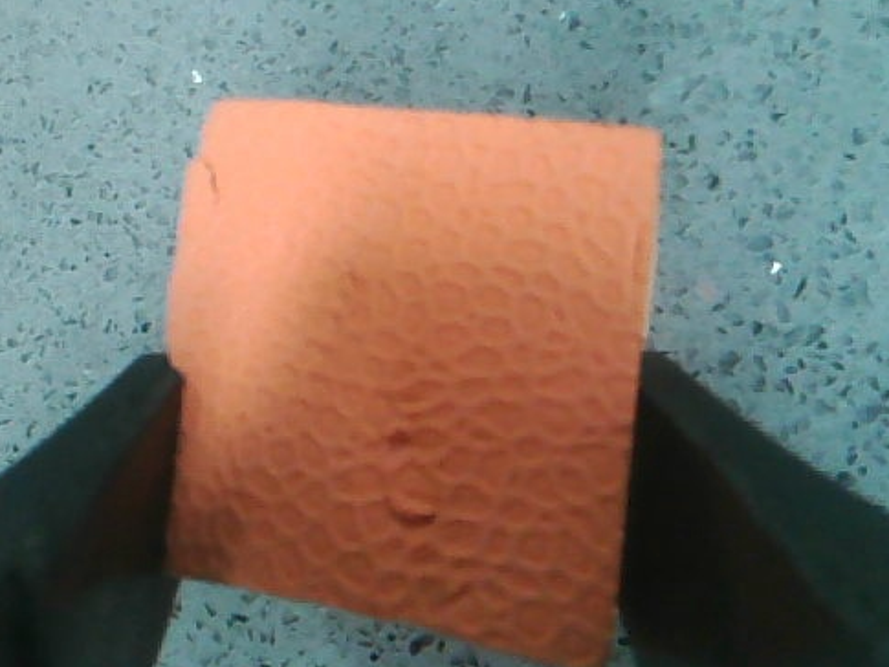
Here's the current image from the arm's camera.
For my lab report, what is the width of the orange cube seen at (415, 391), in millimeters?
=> 53 millimeters
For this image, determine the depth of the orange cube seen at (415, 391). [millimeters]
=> 100 millimeters
